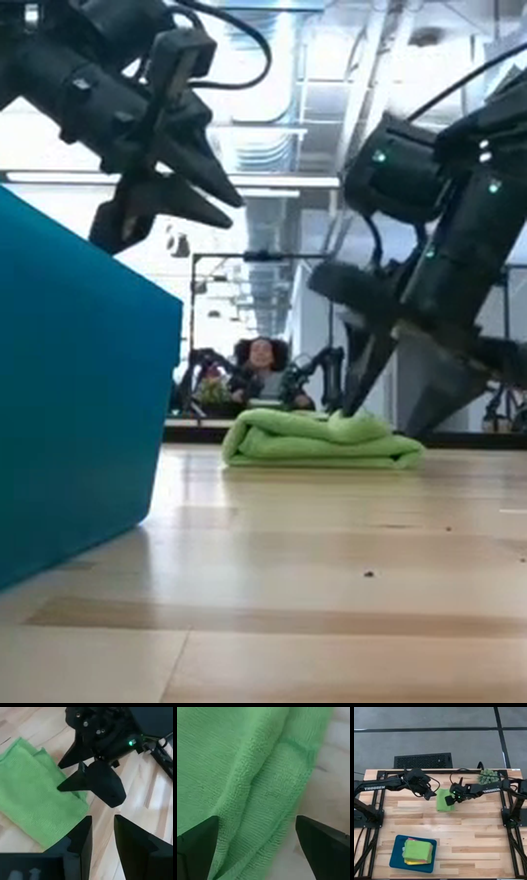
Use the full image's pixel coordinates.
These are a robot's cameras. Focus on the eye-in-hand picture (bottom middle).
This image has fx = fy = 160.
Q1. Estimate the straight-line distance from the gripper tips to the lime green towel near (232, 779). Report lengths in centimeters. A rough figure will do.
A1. 3

